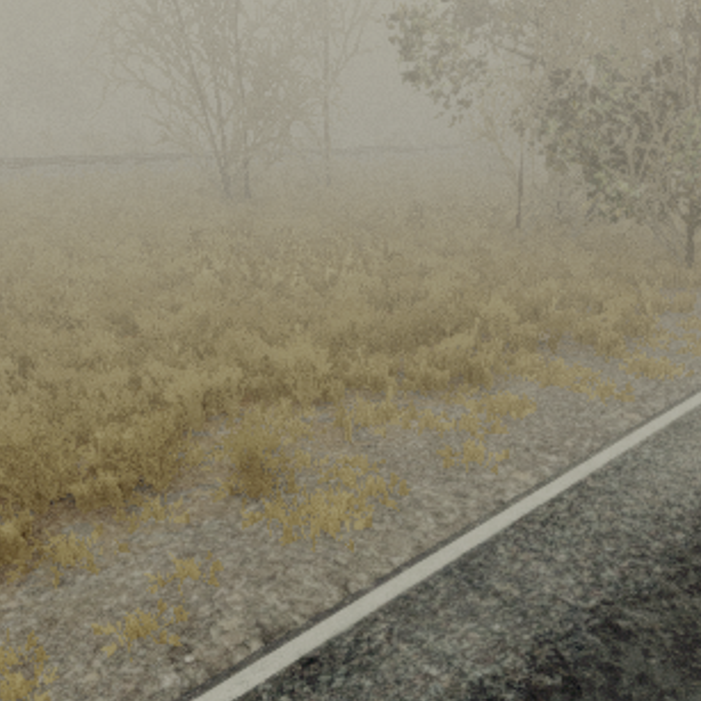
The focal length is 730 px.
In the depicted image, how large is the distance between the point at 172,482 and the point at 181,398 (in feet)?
4.95

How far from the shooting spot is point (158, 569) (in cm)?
510

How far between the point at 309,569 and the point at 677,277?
36.7ft

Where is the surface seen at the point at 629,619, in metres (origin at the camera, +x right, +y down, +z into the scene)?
(1.67, 1.61, 4.05)

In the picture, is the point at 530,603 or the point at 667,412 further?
the point at 667,412

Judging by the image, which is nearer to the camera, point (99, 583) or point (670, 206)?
point (99, 583)

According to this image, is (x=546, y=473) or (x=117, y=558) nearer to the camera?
(x=117, y=558)

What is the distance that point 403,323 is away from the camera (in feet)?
32.0

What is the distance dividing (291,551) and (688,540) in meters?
2.87

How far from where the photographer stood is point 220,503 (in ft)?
19.6

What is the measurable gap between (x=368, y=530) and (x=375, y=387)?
2.98 m

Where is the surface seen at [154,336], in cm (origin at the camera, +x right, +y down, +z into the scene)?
(-255, -11, 1008)

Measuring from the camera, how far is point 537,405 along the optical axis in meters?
7.97

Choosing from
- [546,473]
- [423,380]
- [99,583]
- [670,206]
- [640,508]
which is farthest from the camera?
[670,206]

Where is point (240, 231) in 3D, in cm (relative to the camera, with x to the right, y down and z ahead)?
(-240, -257, 1744)

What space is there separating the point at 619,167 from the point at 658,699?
44.7 ft

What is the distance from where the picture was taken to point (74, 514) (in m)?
5.87

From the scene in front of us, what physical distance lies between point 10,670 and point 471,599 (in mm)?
2714

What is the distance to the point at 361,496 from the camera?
5910mm

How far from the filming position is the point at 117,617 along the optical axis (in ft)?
15.1

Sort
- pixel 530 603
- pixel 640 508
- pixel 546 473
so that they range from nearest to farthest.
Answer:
pixel 530 603
pixel 640 508
pixel 546 473

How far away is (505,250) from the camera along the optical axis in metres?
16.5

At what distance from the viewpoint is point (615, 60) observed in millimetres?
13238
